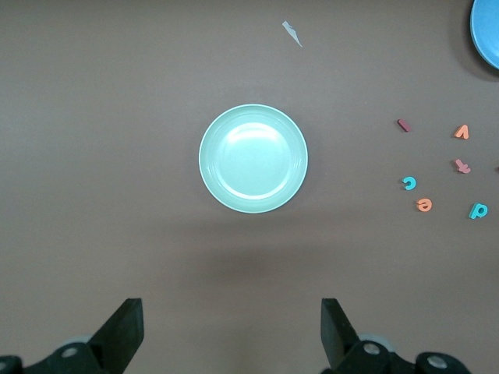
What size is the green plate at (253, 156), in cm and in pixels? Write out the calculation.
Actual size ≈ 19.6 cm
Edge pixels: (253, 104), (253, 213)
Size in the image = 213 − 104 = 109 px
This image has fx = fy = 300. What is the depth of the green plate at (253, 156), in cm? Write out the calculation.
Depth = focal length × actual size / size in the image = 300 × 19.6 / 109 = 53.9 cm
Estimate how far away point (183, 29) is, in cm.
54.4
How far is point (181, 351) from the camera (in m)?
0.621
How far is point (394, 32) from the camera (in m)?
0.536
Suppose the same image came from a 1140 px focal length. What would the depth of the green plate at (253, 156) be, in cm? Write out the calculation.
Depth = focal length × actual size / size in the image = 1140 × 19.6 / 109 = 205.0 cm
